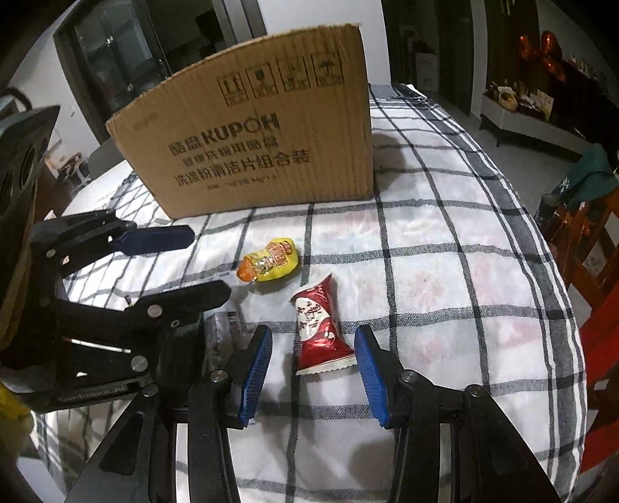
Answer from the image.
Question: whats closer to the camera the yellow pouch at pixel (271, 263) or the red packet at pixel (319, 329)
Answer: the red packet

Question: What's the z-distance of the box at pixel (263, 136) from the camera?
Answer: 15.5 cm

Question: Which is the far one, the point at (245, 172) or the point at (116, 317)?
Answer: the point at (245, 172)

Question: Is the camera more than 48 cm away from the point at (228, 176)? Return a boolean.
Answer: false

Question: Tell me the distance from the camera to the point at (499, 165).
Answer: 126.8 cm

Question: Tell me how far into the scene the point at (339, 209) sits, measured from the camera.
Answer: 20.5 cm

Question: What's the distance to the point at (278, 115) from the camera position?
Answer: 14.0 cm

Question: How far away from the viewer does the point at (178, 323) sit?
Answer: 10.0 cm

